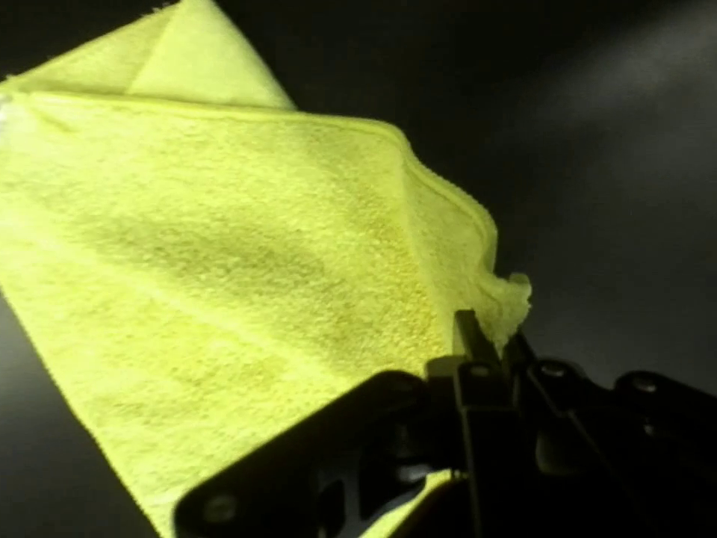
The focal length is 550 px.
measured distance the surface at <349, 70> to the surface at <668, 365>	207 millimeters.
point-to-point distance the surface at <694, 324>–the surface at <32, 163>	317 millimeters.
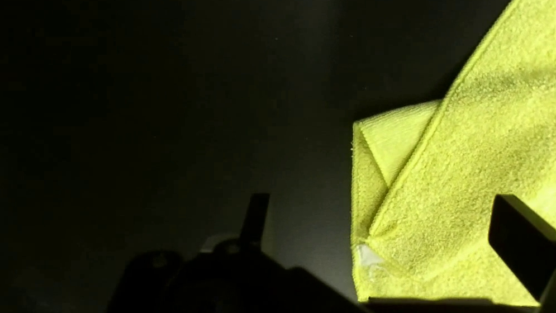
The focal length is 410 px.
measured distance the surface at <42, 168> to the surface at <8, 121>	51 millimeters.
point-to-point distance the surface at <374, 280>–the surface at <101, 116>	271 millimeters.
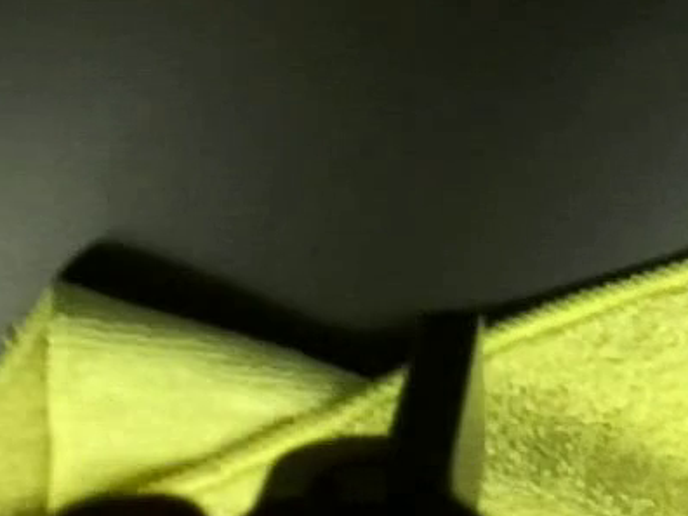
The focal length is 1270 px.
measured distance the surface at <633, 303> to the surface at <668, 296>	8 millimeters.
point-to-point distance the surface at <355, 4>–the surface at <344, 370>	85 millimeters.
